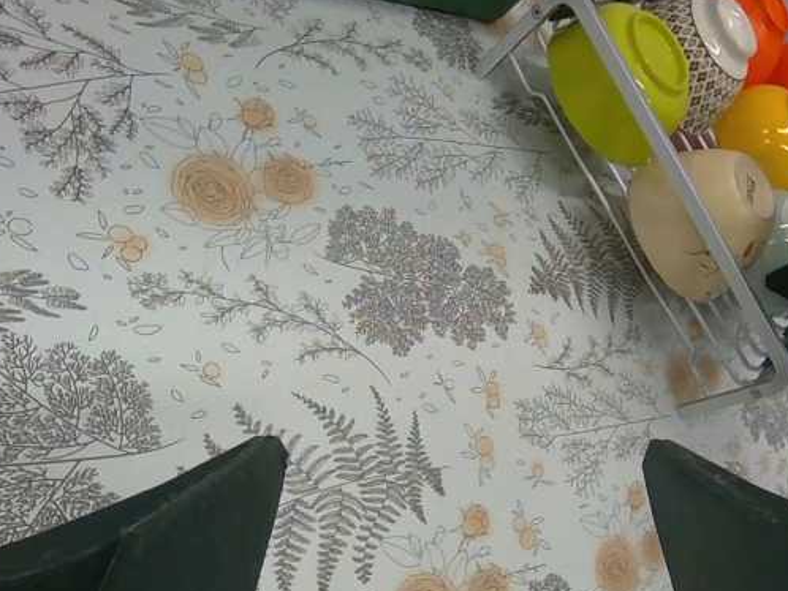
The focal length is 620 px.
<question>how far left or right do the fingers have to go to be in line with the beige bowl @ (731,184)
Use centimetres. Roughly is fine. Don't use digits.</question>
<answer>right by seventeen centimetres</answer>
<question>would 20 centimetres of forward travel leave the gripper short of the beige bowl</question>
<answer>yes</answer>
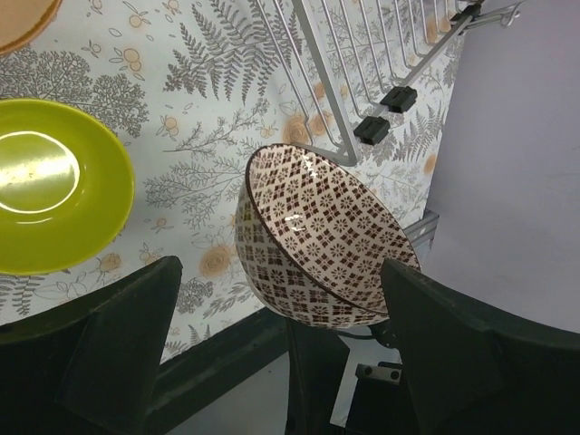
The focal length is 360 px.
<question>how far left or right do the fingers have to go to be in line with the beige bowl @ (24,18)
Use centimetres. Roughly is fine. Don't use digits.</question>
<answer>left by thirteen centimetres</answer>
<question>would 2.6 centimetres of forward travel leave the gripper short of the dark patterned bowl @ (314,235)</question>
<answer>yes</answer>
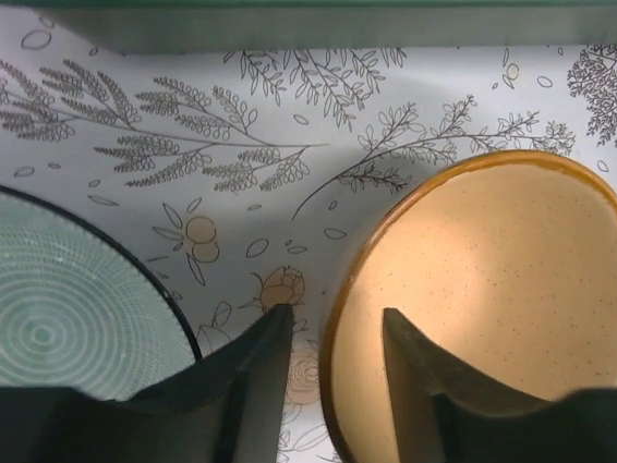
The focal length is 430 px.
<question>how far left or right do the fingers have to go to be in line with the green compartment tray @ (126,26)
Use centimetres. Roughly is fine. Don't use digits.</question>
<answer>left by five centimetres</answer>
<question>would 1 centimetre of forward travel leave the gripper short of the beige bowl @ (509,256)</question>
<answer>yes</answer>
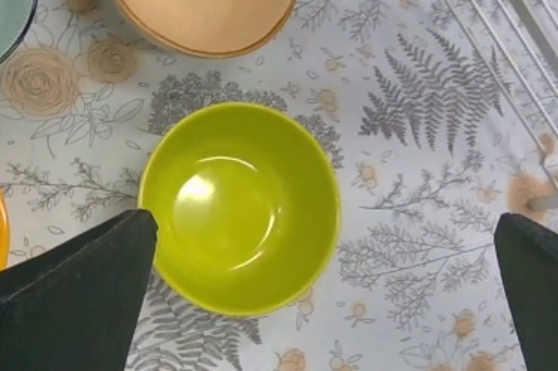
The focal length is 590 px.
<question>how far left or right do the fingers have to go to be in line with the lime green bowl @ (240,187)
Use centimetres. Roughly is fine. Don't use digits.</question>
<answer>left by five centimetres</answer>
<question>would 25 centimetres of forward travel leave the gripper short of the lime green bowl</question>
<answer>no</answer>
